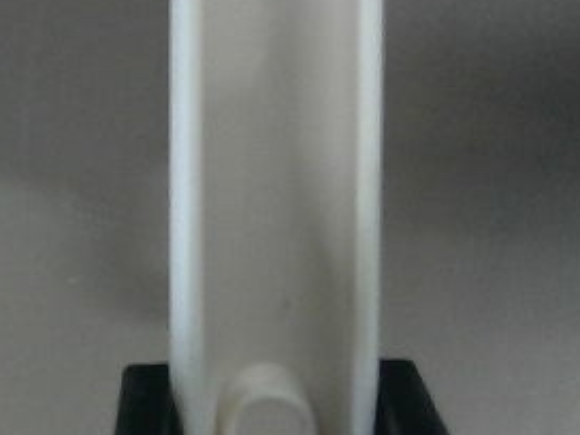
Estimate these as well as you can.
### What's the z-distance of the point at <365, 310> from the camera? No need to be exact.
Approx. 15 cm.

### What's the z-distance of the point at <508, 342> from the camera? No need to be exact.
Approx. 24 cm.

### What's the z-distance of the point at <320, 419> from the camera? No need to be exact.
Approx. 16 cm.

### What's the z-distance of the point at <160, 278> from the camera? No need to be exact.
Approx. 23 cm.

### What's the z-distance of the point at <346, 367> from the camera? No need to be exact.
Approx. 15 cm.

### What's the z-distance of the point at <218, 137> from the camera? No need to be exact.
Approx. 16 cm.

